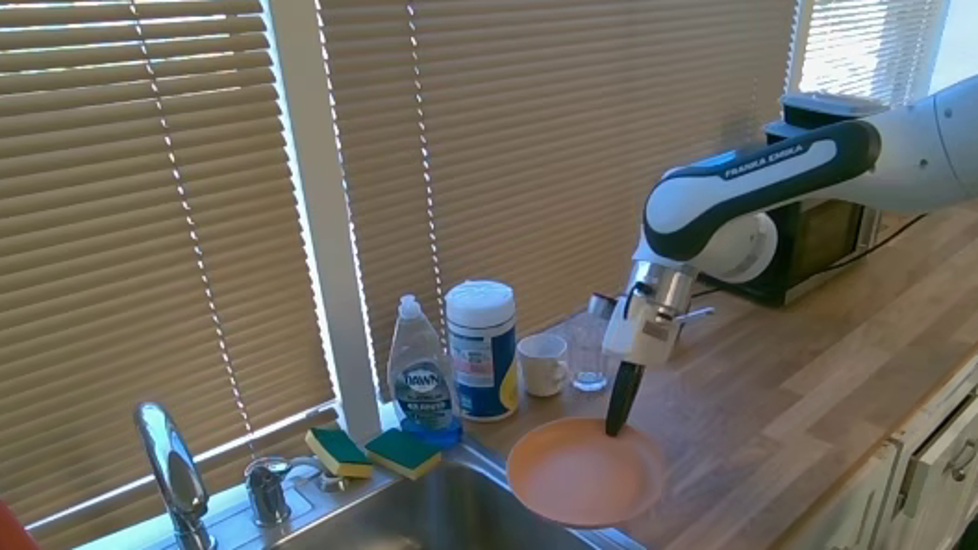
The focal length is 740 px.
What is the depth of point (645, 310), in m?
0.89
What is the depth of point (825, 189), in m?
0.73
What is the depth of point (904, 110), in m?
0.71
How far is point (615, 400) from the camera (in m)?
0.97
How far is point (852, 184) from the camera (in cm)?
71.5
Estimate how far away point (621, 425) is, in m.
0.97
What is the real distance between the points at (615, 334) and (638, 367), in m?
0.09
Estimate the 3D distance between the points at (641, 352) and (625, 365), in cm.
3.4
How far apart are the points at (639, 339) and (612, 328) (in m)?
0.04
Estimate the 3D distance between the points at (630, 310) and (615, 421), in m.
0.17
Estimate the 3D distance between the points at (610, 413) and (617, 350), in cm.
12.3
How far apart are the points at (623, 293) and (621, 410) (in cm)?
15.1
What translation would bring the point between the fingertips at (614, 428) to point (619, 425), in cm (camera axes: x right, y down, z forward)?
0.6, -0.6, -1.2
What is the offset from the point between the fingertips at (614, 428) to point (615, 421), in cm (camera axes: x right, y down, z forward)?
0.1, -1.0, -1.0
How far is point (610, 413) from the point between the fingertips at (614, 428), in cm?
2.2
